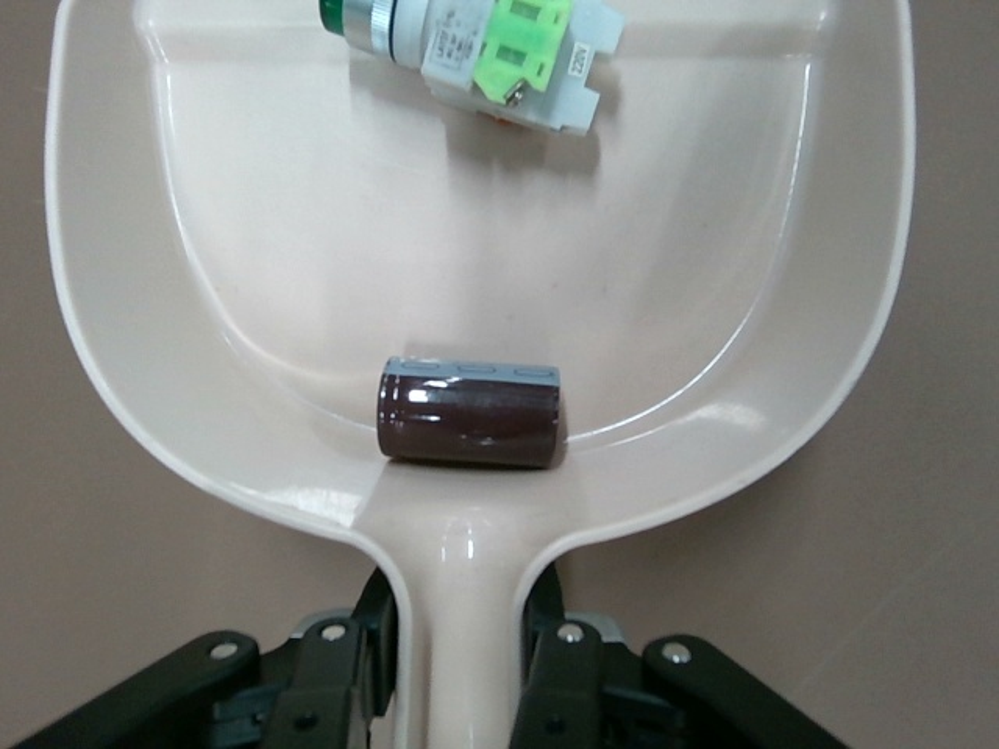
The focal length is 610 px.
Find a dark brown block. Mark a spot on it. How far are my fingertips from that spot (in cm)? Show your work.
Where the fingertips would meet: pixel (466, 609), depth ≈ 16.4 cm
Dark brown block: pixel (470, 412), depth ≈ 17.8 cm
Forward = object depth − fingertip depth = 17.8 − 16.4 = 1.4 cm
Right of the fingertips ≈ 0.0 cm
Down from the fingertips ≈ -5.3 cm
Total distance = √(forward² + right² + down²) = √(1.4² + 0.0² + (-5.3)²) = 5.5 cm
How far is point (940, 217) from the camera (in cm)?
22.5
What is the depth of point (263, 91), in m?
0.20
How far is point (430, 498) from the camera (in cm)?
16.4
